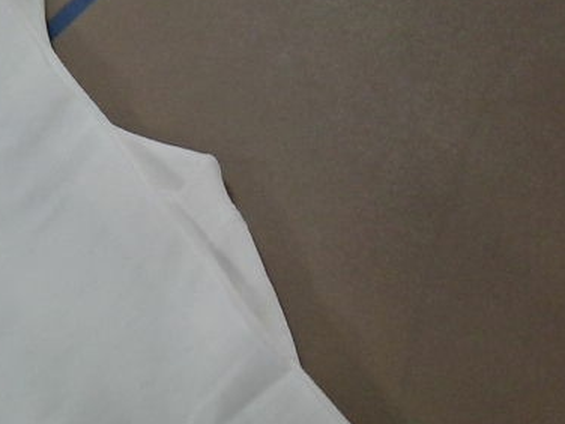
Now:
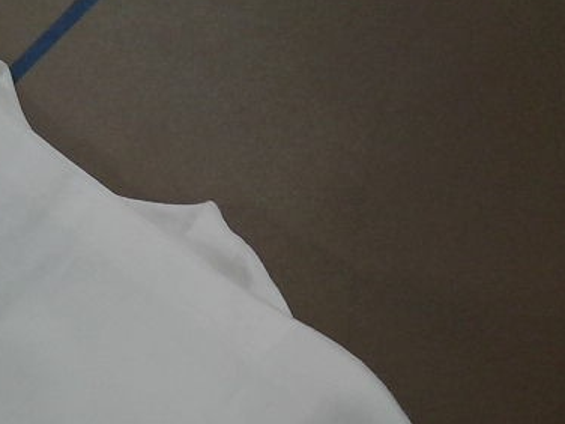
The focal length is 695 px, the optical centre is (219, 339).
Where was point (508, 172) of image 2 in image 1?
out of view
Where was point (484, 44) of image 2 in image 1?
out of view
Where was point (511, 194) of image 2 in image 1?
out of view
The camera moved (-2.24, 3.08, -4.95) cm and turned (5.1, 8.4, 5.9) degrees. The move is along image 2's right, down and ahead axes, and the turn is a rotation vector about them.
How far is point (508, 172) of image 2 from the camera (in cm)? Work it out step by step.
In image 1: out of view, so can't triangulate
Depth by eye ≈ 26.6 cm
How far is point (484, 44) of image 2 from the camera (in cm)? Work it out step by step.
In image 1: out of view, so can't triangulate
Depth by eye ≈ 28.2 cm
